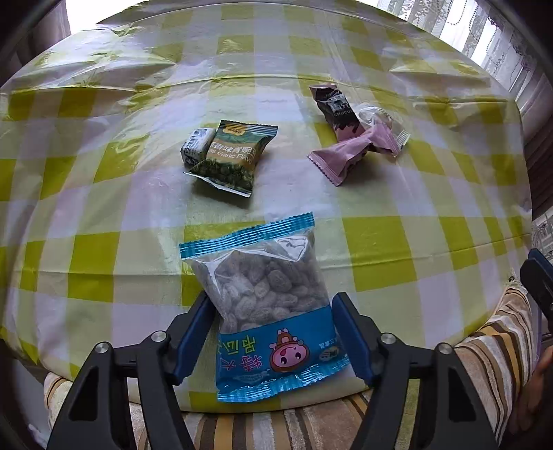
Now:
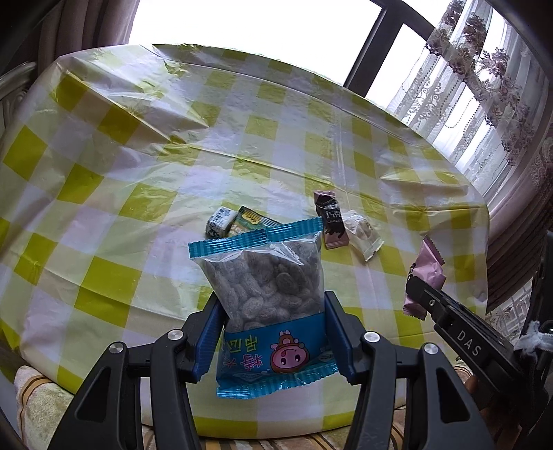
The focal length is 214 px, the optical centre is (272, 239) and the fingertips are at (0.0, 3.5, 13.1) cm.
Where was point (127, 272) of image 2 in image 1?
[106, 239]
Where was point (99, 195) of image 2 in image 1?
[74, 174]
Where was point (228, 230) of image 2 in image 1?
[206, 150]
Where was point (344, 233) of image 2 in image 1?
[358, 126]
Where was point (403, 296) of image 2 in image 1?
[446, 198]
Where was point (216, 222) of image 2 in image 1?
[190, 146]
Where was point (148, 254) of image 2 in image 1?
[125, 211]
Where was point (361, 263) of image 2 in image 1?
[388, 161]
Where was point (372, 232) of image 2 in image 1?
[393, 123]
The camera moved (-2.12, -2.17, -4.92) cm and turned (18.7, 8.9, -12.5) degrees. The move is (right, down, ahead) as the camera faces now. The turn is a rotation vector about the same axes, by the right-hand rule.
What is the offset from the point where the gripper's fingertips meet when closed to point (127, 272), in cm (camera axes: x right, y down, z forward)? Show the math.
Match in image 1: (106, 239)
Lens distortion: too large to triangulate
Estimated depth ≈ 15.7 cm
Right of the camera ≈ -12.9 cm
Down from the camera ≈ 3.0 cm
From the fingertips = (right, down, depth) - fingertips = (-12.9, 3.0, 15.7) - (0.0, 3.5, 13.1) = (-12.9, -0.5, 2.6) cm
Would the fingertips close on that exact spot? no
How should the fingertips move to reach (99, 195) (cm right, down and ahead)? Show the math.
Match in image 1: (74, 174)
Lens distortion: too large to triangulate
Estimated depth ≈ 19.0 cm
Right of the camera ≈ -20.8 cm
Down from the camera ≈ -5.3 cm
From the fingertips = (right, down, depth) - fingertips = (-20.8, -5.3, 19.0) - (0.0, 3.5, 13.1) = (-20.8, -8.8, 5.9) cm
Would the fingertips close on that exact spot? no
